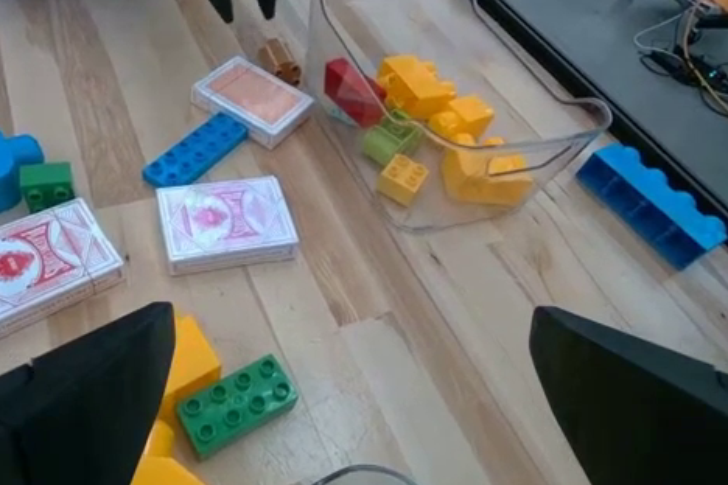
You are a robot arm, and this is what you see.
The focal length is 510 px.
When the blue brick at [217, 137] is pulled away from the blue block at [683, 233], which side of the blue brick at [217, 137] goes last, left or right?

right

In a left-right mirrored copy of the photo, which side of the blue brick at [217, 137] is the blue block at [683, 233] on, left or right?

left

